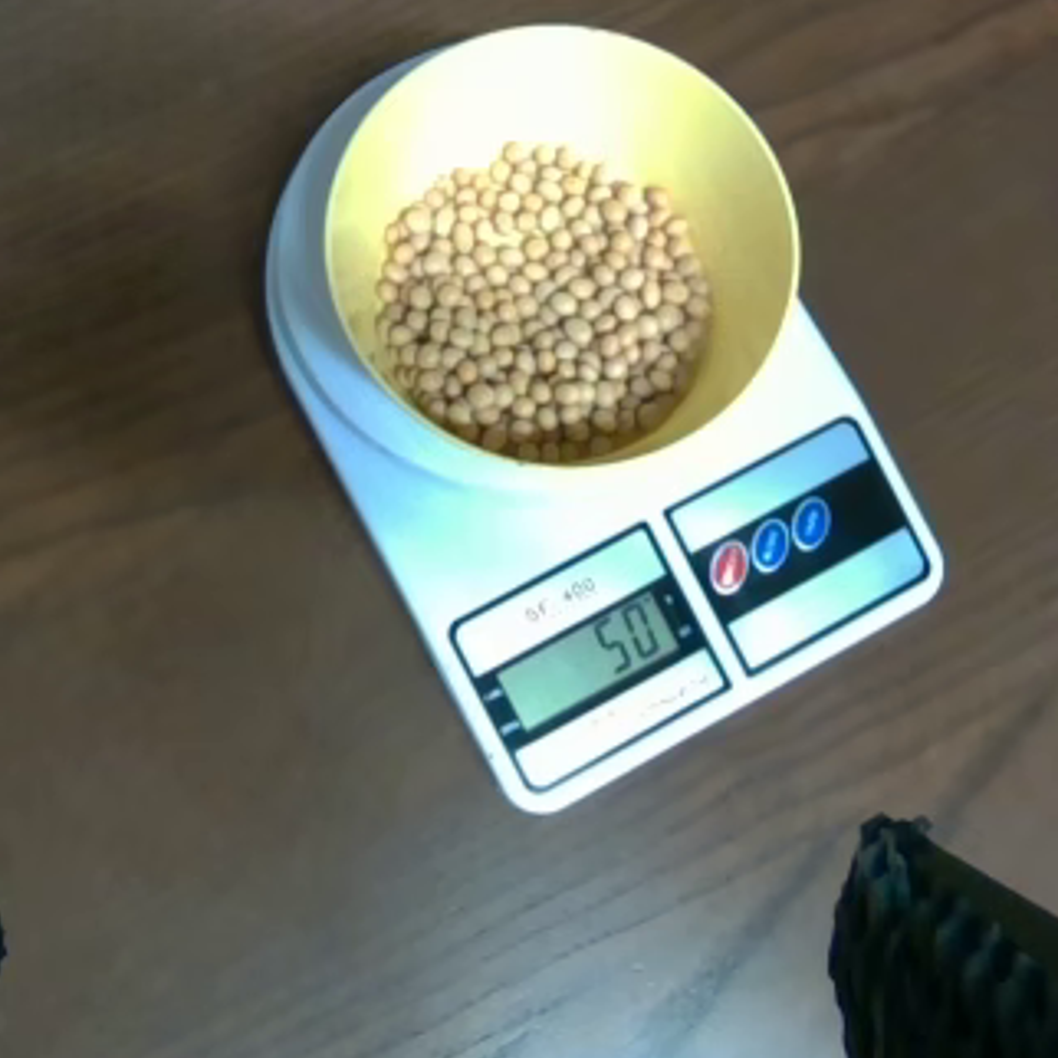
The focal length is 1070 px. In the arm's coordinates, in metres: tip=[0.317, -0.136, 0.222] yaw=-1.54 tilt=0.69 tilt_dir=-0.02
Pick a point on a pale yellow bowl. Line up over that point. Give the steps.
Pale yellow bowl: pixel (533, 244)
Going straight down, the gripper lands at: (381, 814)
Gap right in the picture ~ 0.040 m
Gap up in the picture ~ 0.159 m
Picture right, in the arm's axes = (cos(yaw), sin(yaw)) = (cos(-1.54), sin(-1.54)) = (0.031, -1.000)
Picture up, in the arm's axes = (-sin(yaw), cos(yaw)) = (1.000, 0.031)
Move = gap right * picture right + gap up * picture up = 0.040 * (0.031, -1.000) + 0.159 * (1.000, 0.031) = (0.160, -0.035) m
Goal = tip + move = (0.317, -0.136) + (0.160, -0.035) = (0.477, -0.171) m
Distance to move = sqrt(0.160**2 + (-0.035)**2) = 0.164 m
Lined up already (within 0.02 m)? 0.164 >= 0.02, so no
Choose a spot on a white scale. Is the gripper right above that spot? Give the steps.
White scale: pixel (678, 642)
Going straight down, the gripper lands at: (381, 814)
Gap right in the picture ~ 0.086 m
Gap up in the picture ~ 0.050 m
Picture right, in the arm's axes = (cos(yaw), sin(yaw)) = (cos(-1.54), sin(-1.54)) = (0.031, -1.000)
Picture up, in the arm's axes = (-sin(yaw), cos(yaw)) = (1.000, 0.031)
Move = gap right * picture right + gap up * picture up = 0.086 * (0.031, -1.000) + 0.050 * (1.000, 0.031) = (0.053, -0.084) m
Goal = tip + move = (0.317, -0.136) + (0.053, -0.084) = (0.370, -0.220) m
Distance to move = sqrt(0.053**2 + (-0.084)**2) = 0.099 m
Lined up (within 0.02 m)? 0.099 >= 0.02, so no
